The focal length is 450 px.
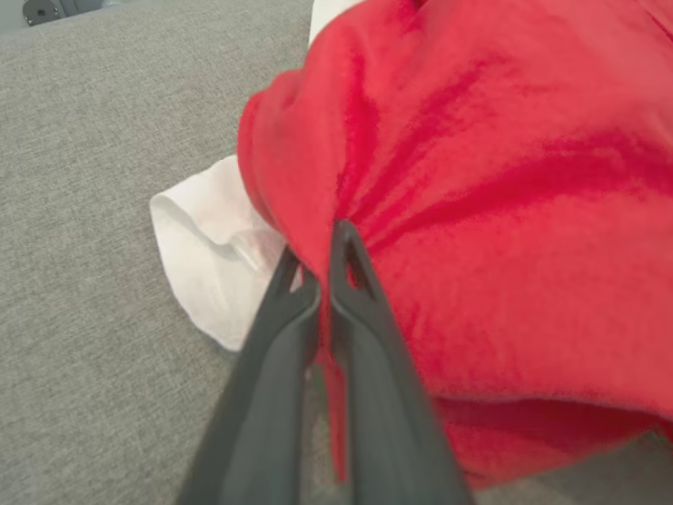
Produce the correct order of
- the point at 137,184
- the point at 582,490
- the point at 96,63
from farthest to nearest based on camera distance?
1. the point at 96,63
2. the point at 137,184
3. the point at 582,490

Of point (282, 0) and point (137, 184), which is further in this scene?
point (282, 0)

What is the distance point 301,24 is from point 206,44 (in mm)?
55

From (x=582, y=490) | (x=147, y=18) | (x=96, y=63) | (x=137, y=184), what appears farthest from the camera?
(x=147, y=18)

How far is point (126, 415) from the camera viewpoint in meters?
0.125

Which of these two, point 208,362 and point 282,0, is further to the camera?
point 282,0

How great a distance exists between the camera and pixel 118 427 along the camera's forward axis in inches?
4.86

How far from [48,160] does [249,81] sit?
3.70 inches

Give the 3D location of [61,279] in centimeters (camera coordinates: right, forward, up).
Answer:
(-9.1, 14.3, -0.9)

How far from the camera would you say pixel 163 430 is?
0.125 metres

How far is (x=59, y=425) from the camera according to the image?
122mm

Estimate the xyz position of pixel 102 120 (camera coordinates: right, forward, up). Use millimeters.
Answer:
(-102, 182, 57)

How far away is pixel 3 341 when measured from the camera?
0.428 feet

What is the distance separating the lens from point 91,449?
0.120m

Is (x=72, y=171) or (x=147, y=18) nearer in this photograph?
(x=72, y=171)

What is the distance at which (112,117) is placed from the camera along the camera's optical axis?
0.603 feet

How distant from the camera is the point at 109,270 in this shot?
0.479 feet

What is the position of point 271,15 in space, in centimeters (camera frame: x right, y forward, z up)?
(-3.7, 24.3, 13.7)

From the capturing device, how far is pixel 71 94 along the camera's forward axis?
0.192 metres

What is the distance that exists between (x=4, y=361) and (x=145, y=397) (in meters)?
0.045

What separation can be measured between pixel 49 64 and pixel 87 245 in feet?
0.402
